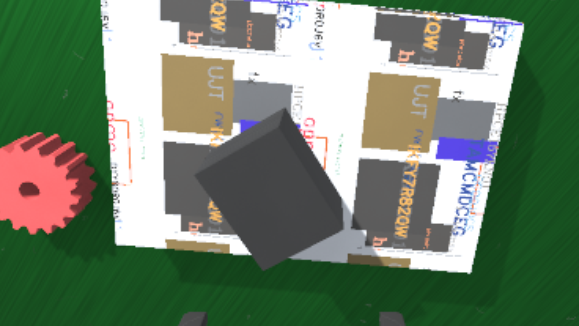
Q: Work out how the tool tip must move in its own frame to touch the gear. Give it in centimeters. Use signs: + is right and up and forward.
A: (-13.3, +0.3, +11.5)
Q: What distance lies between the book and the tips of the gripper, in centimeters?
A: 11.6
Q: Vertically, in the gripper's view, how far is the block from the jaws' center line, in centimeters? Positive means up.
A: +1.0
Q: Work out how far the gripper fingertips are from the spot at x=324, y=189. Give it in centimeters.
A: 8.4
